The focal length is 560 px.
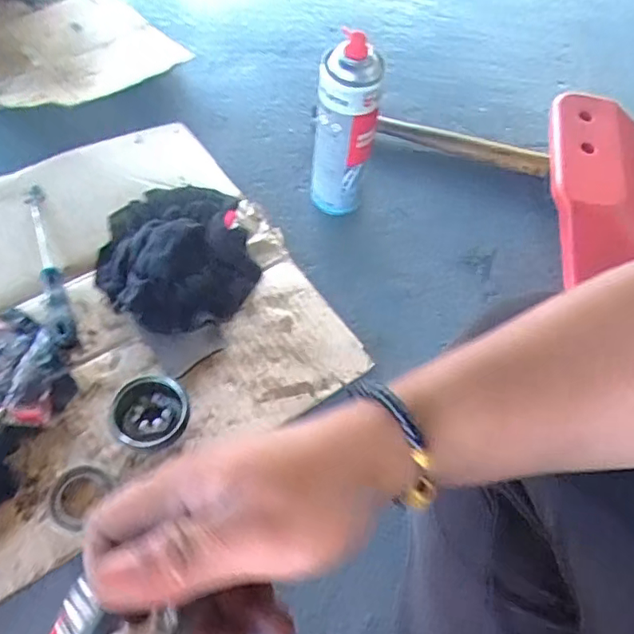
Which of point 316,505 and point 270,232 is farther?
point 270,232

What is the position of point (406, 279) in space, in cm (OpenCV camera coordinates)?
(10.5, -4.4, 66.8)

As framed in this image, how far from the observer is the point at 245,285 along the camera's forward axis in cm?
63.3

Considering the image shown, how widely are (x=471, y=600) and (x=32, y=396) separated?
1.405 feet

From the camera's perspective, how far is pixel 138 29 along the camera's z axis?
2.745 ft

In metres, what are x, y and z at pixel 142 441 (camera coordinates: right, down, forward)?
(-0.158, 0.112, 0.511)

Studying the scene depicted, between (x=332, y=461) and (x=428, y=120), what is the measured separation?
0.653 m

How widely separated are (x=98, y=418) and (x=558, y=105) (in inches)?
23.79

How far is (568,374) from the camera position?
26.2 cm

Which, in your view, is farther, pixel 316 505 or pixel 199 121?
pixel 199 121

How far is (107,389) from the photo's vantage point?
1.873ft

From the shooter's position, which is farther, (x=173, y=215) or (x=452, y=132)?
(x=452, y=132)

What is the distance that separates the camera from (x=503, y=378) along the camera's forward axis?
0.836ft

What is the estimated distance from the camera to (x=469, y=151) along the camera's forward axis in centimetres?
75.0

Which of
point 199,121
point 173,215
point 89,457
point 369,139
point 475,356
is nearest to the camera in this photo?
point 475,356

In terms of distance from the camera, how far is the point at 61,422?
54.9 cm

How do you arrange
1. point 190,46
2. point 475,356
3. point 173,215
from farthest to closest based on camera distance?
point 190,46 → point 173,215 → point 475,356

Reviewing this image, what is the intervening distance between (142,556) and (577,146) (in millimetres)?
626

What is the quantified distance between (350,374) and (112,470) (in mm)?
250

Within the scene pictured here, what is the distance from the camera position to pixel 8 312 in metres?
0.599

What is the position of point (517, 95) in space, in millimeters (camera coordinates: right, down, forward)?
(292, -323, 824)

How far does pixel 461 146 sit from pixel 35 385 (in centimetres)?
58.7

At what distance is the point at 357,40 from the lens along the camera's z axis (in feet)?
1.762
